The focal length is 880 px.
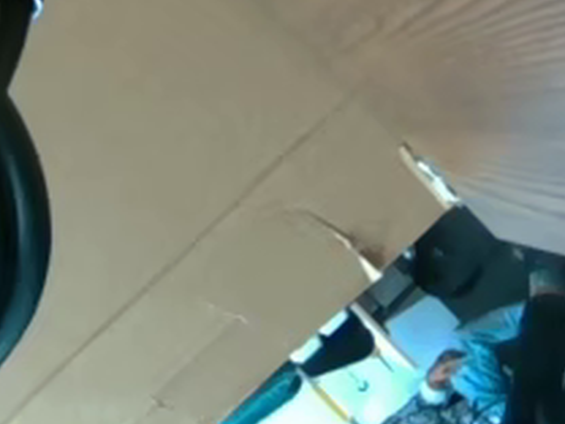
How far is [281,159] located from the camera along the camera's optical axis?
34.61 inches

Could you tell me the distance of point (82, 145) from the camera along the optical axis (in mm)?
833

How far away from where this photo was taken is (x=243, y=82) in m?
0.864

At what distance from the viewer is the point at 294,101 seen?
0.877 m

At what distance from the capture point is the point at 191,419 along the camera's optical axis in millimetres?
880

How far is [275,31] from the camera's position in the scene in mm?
867

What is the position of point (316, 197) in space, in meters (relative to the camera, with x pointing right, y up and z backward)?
(0.029, 0.015, -0.890)

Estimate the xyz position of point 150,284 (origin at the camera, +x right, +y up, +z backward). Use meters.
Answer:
(-0.128, -0.070, -0.859)

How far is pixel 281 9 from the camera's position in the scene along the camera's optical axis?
83.2 centimetres

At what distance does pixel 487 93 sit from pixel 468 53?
0.142ft

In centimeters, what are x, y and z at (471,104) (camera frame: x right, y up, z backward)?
(12.9, 7.7, -68.4)

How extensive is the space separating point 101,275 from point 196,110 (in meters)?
0.185

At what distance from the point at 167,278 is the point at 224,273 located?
56 mm

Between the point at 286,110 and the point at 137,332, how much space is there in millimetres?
260

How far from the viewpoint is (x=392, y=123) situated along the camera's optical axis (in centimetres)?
86.0

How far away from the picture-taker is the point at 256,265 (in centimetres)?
88.3

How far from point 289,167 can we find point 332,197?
0.051m
